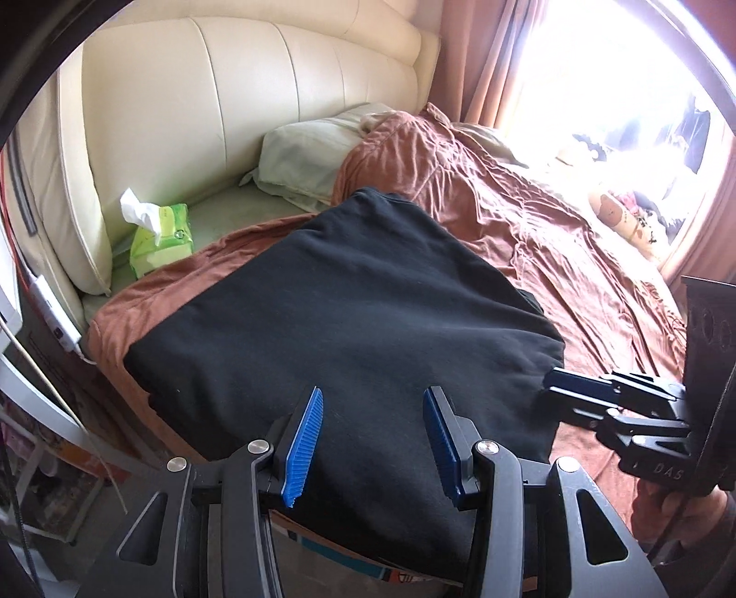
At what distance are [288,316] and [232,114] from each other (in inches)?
17.54

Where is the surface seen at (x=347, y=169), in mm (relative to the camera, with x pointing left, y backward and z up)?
(39, -441, 256)

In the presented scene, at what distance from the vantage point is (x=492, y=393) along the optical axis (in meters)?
0.172

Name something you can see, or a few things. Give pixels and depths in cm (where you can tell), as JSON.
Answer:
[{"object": "black garment", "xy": [368, 299], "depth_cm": 22.2}, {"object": "cream padded headboard", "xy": [230, 92]}, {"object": "brown blanket", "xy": [575, 239], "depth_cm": 75.4}, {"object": "pale pillow", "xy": [303, 156], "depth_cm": 45.7}, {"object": "green tissue pack", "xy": [158, 234], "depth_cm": 27.3}]

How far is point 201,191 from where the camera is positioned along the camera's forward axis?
0.425m

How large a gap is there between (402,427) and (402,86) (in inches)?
53.07

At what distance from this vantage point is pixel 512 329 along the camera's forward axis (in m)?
0.237

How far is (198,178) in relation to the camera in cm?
38.8

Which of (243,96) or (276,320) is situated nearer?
(276,320)

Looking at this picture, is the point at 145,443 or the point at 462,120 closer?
the point at 145,443

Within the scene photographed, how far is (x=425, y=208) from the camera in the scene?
480 millimetres

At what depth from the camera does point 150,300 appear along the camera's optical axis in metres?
0.278

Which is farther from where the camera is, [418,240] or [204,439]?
[418,240]

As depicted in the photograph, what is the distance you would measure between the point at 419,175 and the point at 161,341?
48.6 cm

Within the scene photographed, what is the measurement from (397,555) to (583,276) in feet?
2.651

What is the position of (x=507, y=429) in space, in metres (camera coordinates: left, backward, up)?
(-0.087, -0.154, -0.070)

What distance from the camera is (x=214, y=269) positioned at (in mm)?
342

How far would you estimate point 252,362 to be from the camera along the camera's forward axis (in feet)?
0.505
